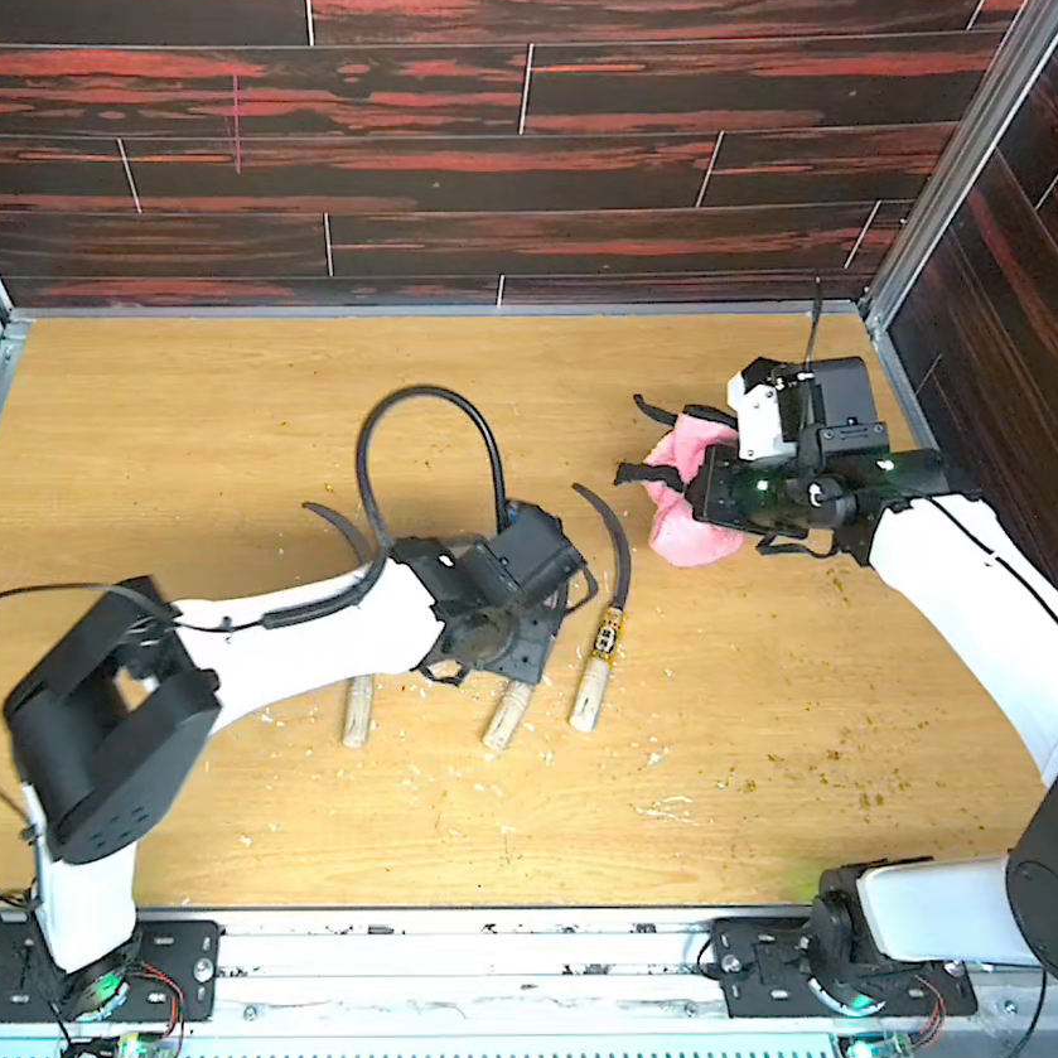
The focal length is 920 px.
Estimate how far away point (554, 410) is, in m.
1.128
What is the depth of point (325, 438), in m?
1.101
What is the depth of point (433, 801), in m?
0.842
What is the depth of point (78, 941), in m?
0.613
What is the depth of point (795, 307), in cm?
125.1
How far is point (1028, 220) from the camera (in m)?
0.965
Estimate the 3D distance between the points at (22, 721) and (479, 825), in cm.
48.0
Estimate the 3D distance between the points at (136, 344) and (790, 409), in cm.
82.6
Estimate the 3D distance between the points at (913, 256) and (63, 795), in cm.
114.5
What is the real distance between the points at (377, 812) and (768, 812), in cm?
35.3
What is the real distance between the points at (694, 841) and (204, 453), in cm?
64.9
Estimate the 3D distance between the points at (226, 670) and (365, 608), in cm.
10.8
